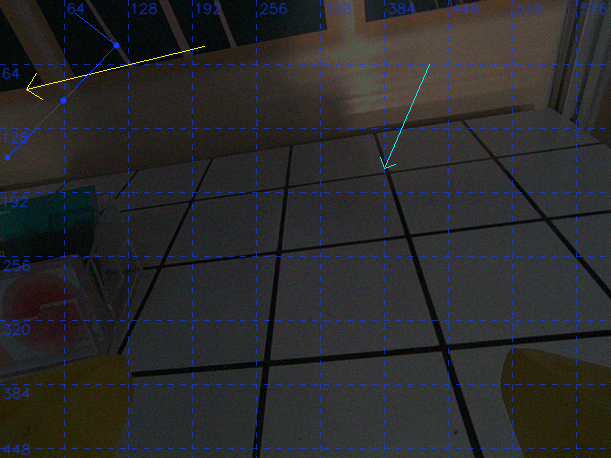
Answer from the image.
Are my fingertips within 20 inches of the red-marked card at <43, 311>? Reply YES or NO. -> YES.
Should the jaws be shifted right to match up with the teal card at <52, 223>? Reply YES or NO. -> NO.
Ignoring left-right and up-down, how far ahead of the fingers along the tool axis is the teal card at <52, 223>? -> Approx. 7.2 inches.
